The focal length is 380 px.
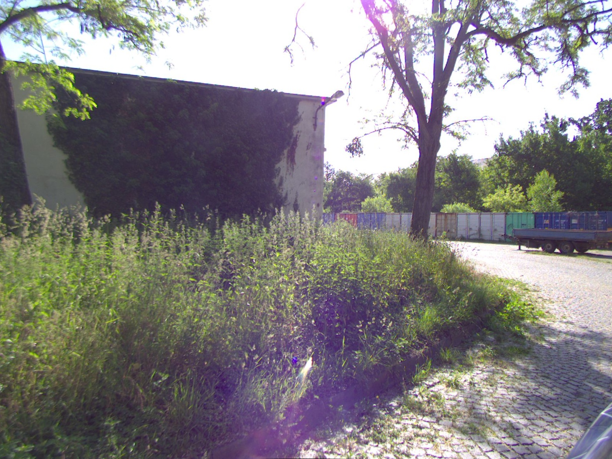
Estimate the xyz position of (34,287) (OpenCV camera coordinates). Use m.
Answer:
(-2.39, 0.49, 3.37)

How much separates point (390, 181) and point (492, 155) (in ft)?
68.5

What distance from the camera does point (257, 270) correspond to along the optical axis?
445cm

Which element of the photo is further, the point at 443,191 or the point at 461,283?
the point at 443,191

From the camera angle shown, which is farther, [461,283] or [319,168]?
[319,168]

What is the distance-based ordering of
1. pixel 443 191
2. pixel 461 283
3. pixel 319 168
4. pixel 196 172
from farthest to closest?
pixel 443 191 → pixel 319 168 → pixel 196 172 → pixel 461 283

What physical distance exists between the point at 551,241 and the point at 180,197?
22102 millimetres

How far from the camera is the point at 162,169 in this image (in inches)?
428

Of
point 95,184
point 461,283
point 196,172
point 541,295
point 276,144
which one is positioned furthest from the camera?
point 276,144

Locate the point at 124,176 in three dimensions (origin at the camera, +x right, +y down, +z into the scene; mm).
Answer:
(-4964, -1389, 10394)

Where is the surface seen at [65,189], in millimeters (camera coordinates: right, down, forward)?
(-6134, -980, 9724)

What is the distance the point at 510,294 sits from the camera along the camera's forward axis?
8435mm

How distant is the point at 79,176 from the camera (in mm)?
9810

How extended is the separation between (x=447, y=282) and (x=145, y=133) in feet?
28.1

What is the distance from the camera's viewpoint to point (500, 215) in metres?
33.2

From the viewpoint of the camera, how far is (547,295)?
27.5 feet

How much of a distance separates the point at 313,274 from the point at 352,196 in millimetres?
75121

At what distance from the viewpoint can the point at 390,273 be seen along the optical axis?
17.3 feet

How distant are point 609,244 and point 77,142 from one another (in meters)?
26.4

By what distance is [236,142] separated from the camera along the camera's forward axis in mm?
11763

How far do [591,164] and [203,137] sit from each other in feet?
171

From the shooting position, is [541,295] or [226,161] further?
[226,161]

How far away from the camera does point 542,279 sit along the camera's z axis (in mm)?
10737
